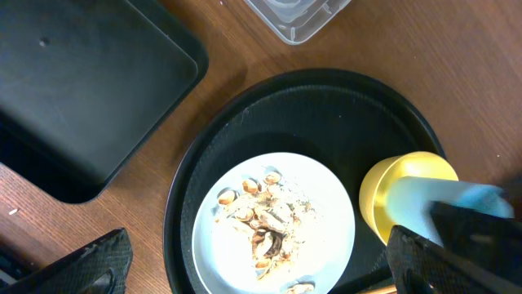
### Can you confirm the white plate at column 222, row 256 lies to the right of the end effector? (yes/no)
no

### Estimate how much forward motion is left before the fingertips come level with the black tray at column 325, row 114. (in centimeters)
about 23.2 cm

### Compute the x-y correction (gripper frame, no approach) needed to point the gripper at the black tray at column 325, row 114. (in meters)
0.076 m to the right, then 0.033 m down

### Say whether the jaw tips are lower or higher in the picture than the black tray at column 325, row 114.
lower

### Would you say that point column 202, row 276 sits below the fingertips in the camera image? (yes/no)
yes

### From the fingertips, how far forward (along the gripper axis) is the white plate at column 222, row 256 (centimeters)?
about 14.2 cm

